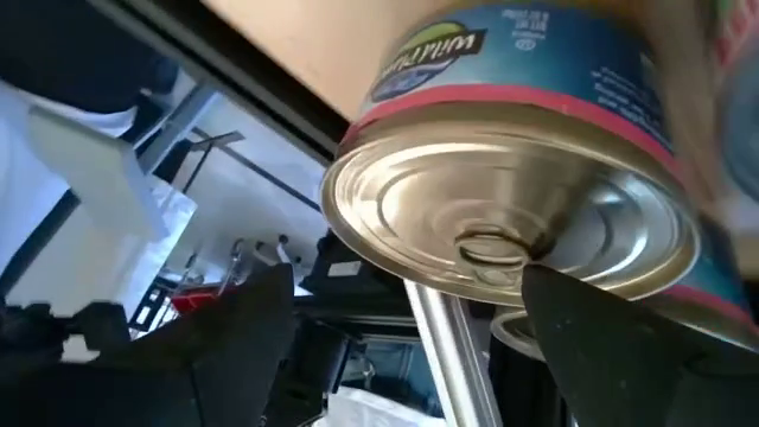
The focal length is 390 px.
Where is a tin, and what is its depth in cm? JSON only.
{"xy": [504, 140], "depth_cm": 6.5}
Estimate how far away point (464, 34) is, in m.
0.08
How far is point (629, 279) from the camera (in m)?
0.09
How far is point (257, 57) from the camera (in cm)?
12.1
